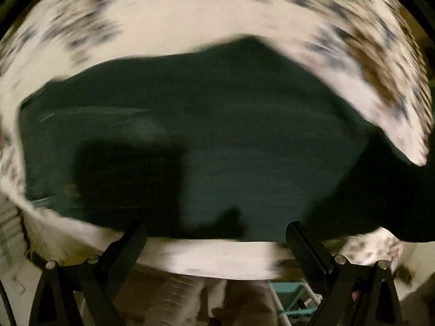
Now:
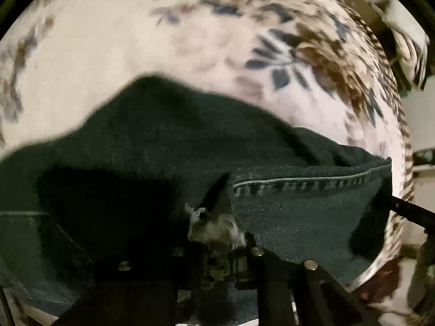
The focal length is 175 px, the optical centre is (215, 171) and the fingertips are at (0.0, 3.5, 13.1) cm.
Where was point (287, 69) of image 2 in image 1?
[338, 57]
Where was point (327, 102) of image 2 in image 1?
[363, 89]
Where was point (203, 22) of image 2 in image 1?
[279, 6]
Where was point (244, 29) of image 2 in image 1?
[308, 18]
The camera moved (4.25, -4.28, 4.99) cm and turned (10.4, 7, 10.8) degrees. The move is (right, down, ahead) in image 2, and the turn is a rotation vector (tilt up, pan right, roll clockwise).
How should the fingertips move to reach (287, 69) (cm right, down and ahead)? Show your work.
Match in image 1: (338, 57)
Lens distortion: too large to triangulate
Estimated depth: about 16.8 cm
Right of the camera: about 8.5 cm
Down from the camera: about -12.1 cm
Offset = (right, down, depth) - fingertips = (8.5, -12.1, 16.8) - (0.0, 3.5, 13.1) = (8.5, -15.6, 3.7) cm
Would closing now pinch that exact spot? no
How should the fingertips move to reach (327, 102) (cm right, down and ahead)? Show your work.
Match in image 1: (363, 89)
Lens distortion: too large to triangulate
Estimated depth: about 17.1 cm
Right of the camera: about 13.8 cm
Down from the camera: about -8.6 cm
Offset = (right, down, depth) - fingertips = (13.8, -8.6, 17.1) - (0.0, 3.5, 13.1) = (13.8, -12.1, 4.0) cm
Would closing now pinch that exact spot? no
